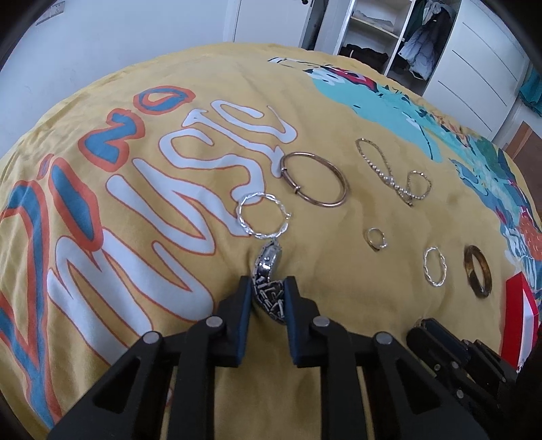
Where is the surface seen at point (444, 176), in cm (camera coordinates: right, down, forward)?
(29.6, -8.8, 24.9)

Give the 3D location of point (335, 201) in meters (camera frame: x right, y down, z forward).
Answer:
(0.057, -0.023, 0.170)

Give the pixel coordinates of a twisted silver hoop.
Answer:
(262, 216)

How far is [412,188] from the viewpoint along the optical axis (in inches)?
8.07

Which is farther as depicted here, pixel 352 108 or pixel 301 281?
pixel 352 108

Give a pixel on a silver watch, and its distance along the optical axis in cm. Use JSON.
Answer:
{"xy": [269, 262], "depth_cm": 12.0}

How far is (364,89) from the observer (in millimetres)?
420

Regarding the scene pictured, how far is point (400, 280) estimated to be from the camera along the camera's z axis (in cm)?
13.7

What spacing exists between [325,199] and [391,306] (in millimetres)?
102

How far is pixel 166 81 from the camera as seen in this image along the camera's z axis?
25.3cm

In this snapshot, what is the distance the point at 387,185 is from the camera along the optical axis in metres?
0.197

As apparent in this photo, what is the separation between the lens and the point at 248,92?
241mm

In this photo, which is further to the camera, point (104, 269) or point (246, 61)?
point (246, 61)

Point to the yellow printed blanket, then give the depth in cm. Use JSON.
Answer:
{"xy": [338, 270], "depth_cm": 13.3}

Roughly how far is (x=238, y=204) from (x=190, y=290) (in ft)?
0.219

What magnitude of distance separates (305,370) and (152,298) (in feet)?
0.288

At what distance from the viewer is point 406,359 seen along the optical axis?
0.051 m

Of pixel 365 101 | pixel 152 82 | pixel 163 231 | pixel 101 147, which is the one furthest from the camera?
pixel 365 101

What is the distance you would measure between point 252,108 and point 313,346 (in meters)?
0.243

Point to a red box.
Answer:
(518, 318)

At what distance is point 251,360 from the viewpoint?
0.289 ft
